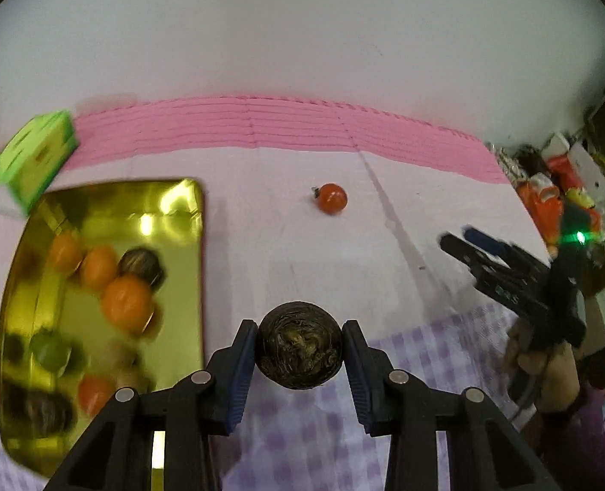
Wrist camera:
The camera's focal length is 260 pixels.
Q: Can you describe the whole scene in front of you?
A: Your gripper is holding a dark round object above a table covered with pale cloth, part of it checked. On the left is a shiny tray of assorted fruit, and a small red one lies alone on the cloth. On the right, a hand holds another black gripper-like device, with clutter behind it.
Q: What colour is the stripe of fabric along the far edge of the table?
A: Pink
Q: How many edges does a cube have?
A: A cube has 12 edges.
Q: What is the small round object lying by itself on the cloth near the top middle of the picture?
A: A small tomato
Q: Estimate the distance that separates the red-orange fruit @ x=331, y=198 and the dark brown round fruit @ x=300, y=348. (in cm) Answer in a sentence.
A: The vector from the red-orange fruit @ x=331, y=198 to the dark brown round fruit @ x=300, y=348 has a length of 19.8cm.
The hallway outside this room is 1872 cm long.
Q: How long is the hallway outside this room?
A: 1872 cm
